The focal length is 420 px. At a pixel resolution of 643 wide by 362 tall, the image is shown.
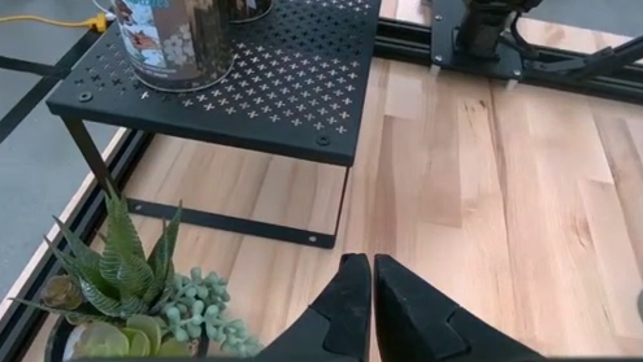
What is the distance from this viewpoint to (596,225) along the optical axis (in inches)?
17.32

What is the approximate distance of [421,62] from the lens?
1.970 ft

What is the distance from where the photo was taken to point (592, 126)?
1.786ft

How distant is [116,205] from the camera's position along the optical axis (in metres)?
0.262

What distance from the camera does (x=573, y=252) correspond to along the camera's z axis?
1.359 ft

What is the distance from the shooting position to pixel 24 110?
168.0 centimetres

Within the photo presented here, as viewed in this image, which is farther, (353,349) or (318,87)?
(318,87)

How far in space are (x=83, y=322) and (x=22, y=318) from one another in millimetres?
78

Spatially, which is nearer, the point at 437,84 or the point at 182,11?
the point at 182,11

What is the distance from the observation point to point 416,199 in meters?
0.445

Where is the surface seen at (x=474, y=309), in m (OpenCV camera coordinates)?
(0.138, 0.116, 0.367)

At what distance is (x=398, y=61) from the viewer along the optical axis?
0.603 m

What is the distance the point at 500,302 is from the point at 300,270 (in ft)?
0.610

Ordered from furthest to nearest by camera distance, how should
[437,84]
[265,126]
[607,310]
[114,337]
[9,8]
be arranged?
[9,8] → [437,84] → [607,310] → [265,126] → [114,337]

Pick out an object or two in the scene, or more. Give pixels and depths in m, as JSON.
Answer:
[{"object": "rack", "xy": [252, 90], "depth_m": 0.324}, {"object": "potted plant", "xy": [129, 296], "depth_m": 0.253}]

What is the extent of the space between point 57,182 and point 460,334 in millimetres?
1673

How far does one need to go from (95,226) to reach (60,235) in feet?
0.093

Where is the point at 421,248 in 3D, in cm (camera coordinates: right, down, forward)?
(9.8, 6.6, 40.6)
